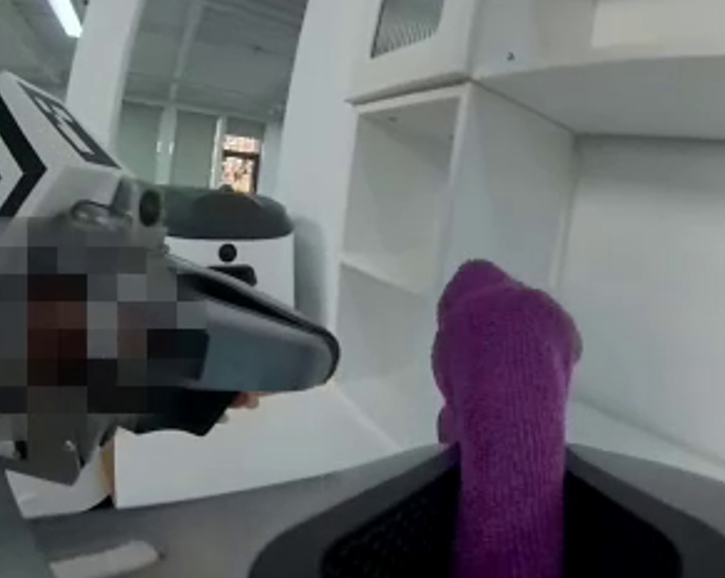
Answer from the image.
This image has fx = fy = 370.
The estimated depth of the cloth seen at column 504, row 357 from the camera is 8.9 cm.
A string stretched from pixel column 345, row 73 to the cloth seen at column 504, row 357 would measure 137.5 cm.
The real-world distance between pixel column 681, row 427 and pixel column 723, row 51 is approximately 47.8 cm.
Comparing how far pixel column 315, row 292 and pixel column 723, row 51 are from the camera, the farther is pixel column 315, row 292.
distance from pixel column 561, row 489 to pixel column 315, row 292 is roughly 140.6 cm
